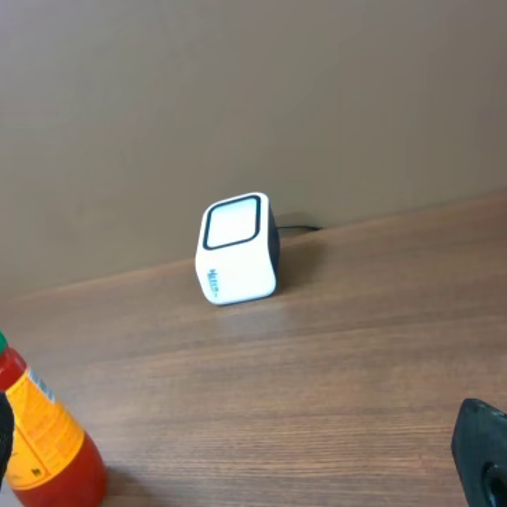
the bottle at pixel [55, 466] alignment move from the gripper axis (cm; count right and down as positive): -12.2, 19.0
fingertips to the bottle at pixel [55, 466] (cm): 27.0
